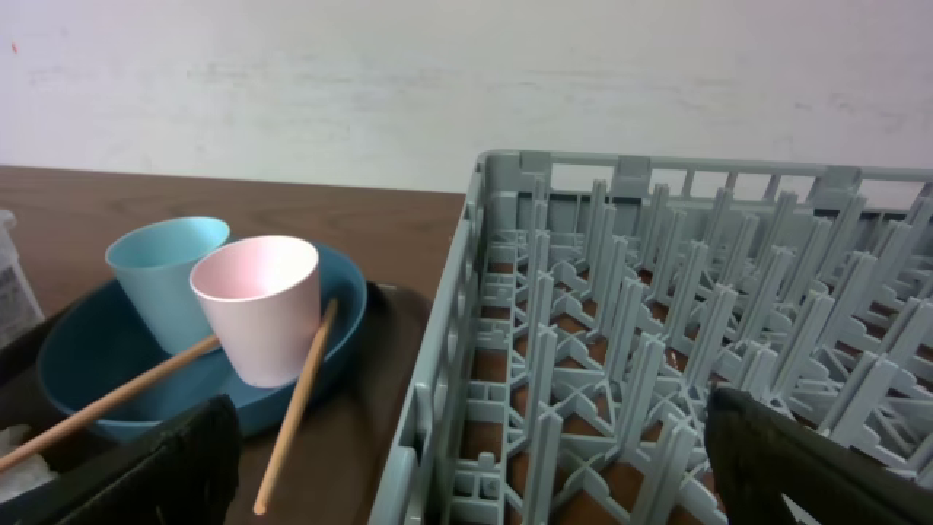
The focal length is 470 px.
Query: sideways offset the cup at [257, 277] vs gripper
Answer in centimeters.
Result: left by 14.4
Query: Along the approach direction, how far must the gripper still advance to reach the cup at [257, 277], in centimeters?
Result: 22.0
